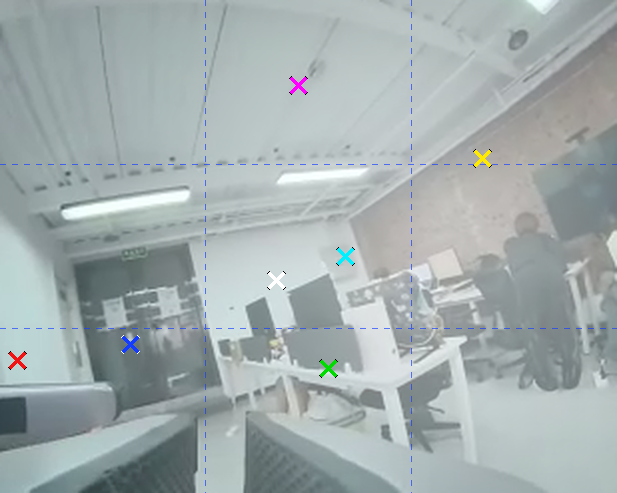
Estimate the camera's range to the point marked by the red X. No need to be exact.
5 feet
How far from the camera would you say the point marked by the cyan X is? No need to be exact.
19 feet
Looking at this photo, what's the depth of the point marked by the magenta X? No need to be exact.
9 feet
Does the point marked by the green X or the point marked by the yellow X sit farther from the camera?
The point marked by the yellow X
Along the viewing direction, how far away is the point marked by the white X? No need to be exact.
17 feet
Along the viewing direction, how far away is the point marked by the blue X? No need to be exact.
13 feet
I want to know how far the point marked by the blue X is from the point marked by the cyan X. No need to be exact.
13 feet
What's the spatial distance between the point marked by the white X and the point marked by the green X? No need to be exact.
11 feet
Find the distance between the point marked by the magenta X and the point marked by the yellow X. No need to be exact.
9 feet
